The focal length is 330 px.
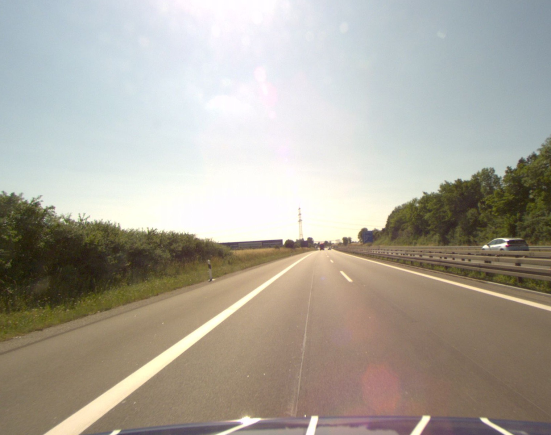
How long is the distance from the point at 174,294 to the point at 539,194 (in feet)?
124

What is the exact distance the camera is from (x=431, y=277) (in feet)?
45.8

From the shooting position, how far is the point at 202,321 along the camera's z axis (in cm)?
790

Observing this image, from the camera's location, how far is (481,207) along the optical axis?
1951 inches

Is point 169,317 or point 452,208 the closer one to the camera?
point 169,317

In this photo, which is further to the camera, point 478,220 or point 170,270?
point 478,220

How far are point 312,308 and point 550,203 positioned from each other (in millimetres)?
35348

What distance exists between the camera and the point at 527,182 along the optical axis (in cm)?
4081

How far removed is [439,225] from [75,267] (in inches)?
2633

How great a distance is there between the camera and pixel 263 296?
11.1 meters

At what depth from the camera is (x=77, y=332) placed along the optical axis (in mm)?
7595

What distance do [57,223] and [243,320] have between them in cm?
851

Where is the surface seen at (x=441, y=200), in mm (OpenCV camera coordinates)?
(34354, -3381, 64636)

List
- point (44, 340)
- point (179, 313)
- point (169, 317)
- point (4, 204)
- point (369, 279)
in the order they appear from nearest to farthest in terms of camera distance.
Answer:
1. point (44, 340)
2. point (169, 317)
3. point (179, 313)
4. point (4, 204)
5. point (369, 279)

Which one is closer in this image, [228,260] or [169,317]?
[169,317]

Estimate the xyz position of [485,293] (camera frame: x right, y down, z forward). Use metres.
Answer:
(6.61, 2.35, 9.40)

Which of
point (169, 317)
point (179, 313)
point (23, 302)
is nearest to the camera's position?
point (169, 317)

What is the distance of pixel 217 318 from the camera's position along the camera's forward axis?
8.07 m

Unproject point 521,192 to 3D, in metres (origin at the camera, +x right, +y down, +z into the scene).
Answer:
(33.02, -3.41, 40.84)

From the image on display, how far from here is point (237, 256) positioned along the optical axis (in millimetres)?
37183

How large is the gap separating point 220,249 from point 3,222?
893 inches

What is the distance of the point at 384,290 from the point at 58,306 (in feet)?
35.2

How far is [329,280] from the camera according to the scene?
1527cm
